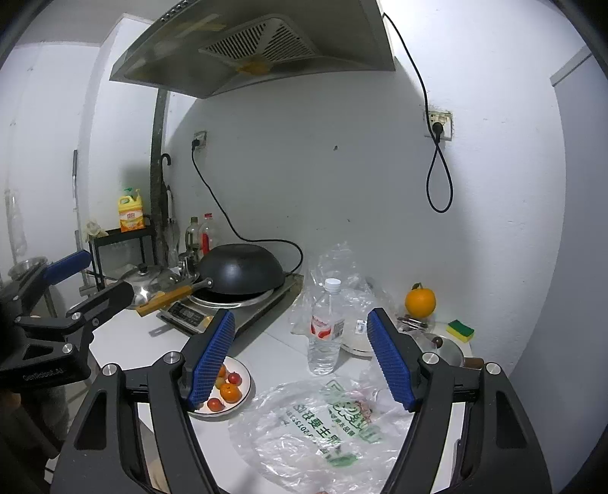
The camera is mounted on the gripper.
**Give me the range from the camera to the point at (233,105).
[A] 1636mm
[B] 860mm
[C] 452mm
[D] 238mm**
[B]

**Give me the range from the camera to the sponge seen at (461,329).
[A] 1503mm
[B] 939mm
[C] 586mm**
[C]

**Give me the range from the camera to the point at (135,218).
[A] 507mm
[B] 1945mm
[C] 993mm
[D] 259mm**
[C]

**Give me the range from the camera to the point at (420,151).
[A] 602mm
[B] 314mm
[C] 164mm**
[A]

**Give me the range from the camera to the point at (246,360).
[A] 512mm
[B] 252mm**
[A]

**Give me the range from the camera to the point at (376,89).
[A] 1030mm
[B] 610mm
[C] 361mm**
[B]

